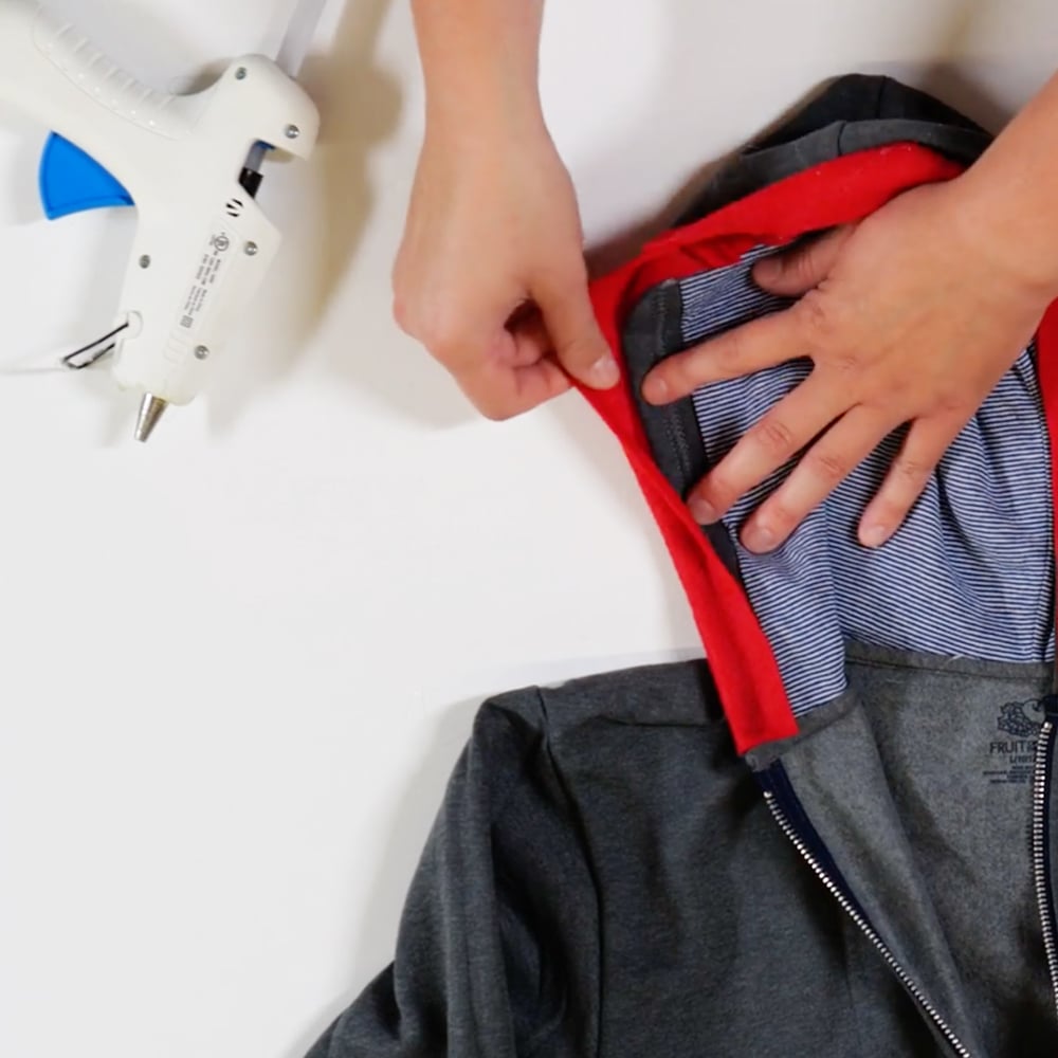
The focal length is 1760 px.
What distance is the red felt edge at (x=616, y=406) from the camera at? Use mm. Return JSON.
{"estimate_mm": 771}
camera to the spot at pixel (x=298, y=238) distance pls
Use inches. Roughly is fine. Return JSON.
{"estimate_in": 31}
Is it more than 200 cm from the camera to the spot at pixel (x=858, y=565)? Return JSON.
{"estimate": false}
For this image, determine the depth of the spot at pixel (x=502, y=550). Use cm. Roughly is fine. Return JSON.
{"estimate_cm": 84}
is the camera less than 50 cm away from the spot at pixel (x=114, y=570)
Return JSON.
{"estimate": false}
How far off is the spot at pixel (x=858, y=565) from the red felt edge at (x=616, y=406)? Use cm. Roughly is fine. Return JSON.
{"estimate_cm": 14}
